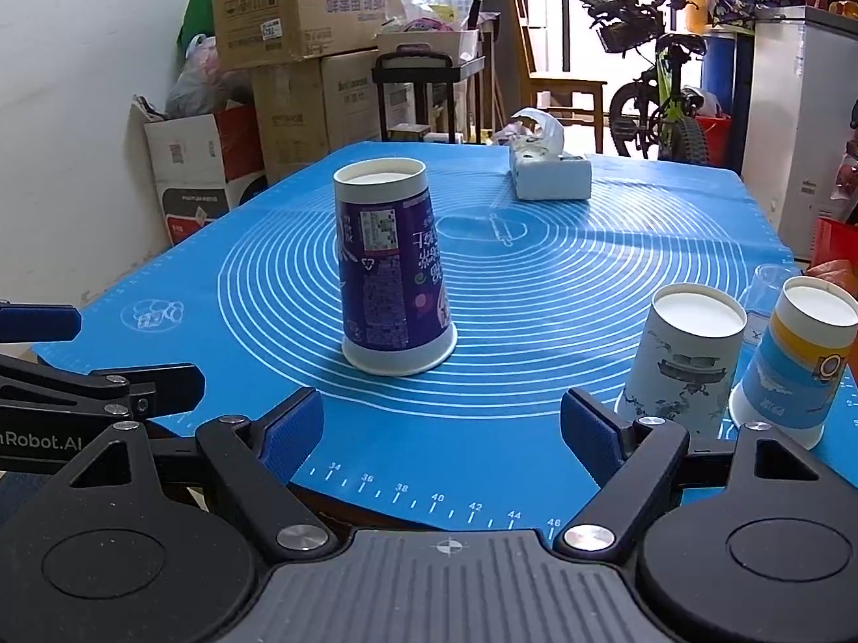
Query: Cropping in from just one edge, from which edge, top or bottom, would the tall purple paper cup near 398,325 survive longer than the bicycle near 625,23?
Result: top
Query: Suppose both were swapped for identical balls at the same spots. Which ball would appear larger, the bicycle near 625,23 or the tall purple paper cup near 398,325?
Result: the tall purple paper cup
Query: Approaching the tall purple paper cup near 398,325 to sweep it apart from the bicycle near 625,23: come at it from the left or right, in camera terms?
Result: right
Query: If the camera's far clipping plane were pulled steadily inward, which of the bicycle near 625,23 or the tall purple paper cup near 398,325 would get clipped first?
Result: the bicycle
Query: Which side edge of the image, right or left, would the bicycle near 625,23 reach first if pushed sideways along the shortest route out?
Result: right
